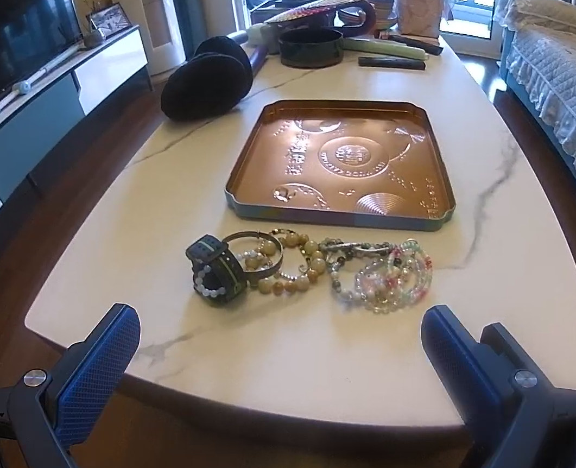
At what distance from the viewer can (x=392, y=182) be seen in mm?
381

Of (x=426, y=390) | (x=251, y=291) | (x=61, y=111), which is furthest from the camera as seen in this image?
(x=61, y=111)

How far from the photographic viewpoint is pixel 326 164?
413 mm

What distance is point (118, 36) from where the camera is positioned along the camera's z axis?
4.276ft

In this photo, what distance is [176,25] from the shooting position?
167.6 cm

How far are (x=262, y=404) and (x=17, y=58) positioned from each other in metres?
1.50

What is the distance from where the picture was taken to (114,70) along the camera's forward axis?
1.33 meters

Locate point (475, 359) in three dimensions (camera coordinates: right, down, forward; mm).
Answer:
(51, 35, 77)

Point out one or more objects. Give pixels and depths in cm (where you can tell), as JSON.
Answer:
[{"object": "white marble worktop", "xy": [311, 362], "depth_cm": 25.1}, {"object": "copper tray", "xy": [438, 188], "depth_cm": 36.7}, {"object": "metal bangle", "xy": [259, 253]}, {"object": "dark watch", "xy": [219, 272], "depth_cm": 25.5}]

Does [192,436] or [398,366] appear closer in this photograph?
[398,366]

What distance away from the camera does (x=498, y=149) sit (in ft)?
1.36

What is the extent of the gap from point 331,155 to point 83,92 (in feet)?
4.29

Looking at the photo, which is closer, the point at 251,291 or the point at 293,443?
the point at 251,291

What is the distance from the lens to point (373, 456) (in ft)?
1.69

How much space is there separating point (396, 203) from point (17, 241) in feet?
4.37

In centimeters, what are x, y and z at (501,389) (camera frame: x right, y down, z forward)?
(5.3, 4.0, 6.4)

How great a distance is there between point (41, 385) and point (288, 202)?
324mm

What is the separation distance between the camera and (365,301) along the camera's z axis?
0.919ft
